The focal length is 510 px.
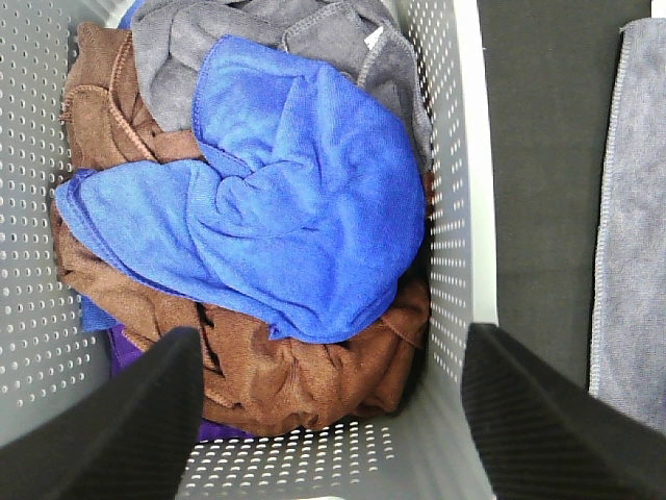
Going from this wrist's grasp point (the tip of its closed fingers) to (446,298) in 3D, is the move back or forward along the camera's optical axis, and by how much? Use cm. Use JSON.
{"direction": "forward", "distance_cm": 17.9}

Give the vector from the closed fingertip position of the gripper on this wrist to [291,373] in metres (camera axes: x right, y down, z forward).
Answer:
(-0.025, 0.061, 0.207)

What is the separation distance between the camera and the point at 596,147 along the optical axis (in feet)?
1.302

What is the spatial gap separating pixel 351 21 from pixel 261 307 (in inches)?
8.05

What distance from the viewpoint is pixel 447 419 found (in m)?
0.287

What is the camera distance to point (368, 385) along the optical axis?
1.111 ft

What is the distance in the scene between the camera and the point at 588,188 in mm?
395

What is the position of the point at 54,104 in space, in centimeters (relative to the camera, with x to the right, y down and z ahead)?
(-18.3, -8.1, 34.4)

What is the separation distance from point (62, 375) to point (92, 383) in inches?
1.34

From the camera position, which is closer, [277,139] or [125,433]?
[125,433]

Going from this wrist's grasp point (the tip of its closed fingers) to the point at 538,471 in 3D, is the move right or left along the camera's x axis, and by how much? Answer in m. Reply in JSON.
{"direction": "right", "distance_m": 0.034}

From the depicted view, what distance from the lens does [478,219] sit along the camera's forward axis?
0.791ft

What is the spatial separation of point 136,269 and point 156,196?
4.9cm

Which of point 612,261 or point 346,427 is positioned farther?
point 612,261

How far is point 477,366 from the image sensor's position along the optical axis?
110 millimetres

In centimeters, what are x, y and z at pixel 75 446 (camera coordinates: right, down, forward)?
(-3.5, 3.0, 7.1)

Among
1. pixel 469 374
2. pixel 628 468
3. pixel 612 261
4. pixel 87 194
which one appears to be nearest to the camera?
pixel 628 468

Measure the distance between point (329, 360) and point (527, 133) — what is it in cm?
23.0

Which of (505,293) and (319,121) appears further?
(505,293)

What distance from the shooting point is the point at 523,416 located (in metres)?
0.090

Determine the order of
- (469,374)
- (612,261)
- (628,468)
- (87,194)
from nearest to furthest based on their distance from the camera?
(628,468)
(469,374)
(87,194)
(612,261)

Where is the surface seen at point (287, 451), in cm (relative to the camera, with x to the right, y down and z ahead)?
(-2.7, 14.2, 32.7)

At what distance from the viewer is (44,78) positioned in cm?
33.4

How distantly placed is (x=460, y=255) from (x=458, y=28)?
0.112 meters

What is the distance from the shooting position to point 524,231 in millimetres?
395

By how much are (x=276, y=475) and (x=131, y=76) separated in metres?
0.264

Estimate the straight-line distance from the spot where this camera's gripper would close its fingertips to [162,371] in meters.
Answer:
0.041
